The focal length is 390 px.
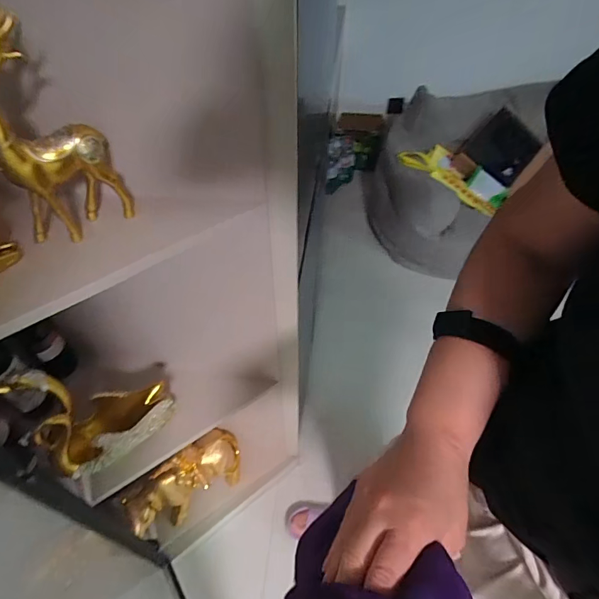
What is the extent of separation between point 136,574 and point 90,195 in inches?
44.43

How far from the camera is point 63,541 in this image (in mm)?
952

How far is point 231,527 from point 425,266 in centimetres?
138.9

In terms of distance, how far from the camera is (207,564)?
3.977 ft

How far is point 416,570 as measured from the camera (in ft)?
0.923

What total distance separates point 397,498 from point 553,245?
24.2 cm

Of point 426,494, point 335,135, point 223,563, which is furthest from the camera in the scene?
point 335,135

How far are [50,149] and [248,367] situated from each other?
0.592 m

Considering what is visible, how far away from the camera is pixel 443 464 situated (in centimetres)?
33.4

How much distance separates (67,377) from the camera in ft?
2.896

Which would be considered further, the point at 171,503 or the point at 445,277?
the point at 445,277

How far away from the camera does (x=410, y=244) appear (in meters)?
1.892

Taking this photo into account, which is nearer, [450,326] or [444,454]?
[444,454]

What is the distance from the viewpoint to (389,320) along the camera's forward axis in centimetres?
184.3

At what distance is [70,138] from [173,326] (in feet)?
1.544

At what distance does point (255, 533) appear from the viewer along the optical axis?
52.46 inches

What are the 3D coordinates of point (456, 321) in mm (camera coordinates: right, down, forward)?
(140, 20, 379)

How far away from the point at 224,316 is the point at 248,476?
0.647 m

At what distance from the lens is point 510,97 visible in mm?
2451

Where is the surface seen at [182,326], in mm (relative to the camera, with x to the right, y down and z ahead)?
(-251, 56, 805)

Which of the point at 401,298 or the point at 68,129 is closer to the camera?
the point at 68,129

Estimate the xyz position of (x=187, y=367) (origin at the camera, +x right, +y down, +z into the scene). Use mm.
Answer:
(-261, 155, 878)

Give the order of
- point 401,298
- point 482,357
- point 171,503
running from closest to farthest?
point 482,357, point 171,503, point 401,298
